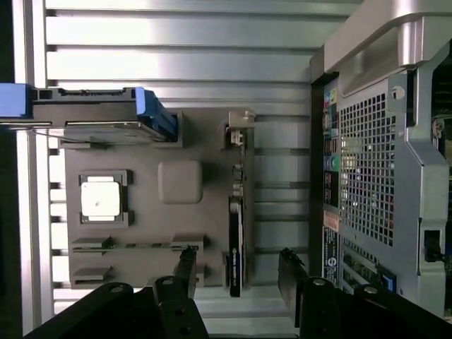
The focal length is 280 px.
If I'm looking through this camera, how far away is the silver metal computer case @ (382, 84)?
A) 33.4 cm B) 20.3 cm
B
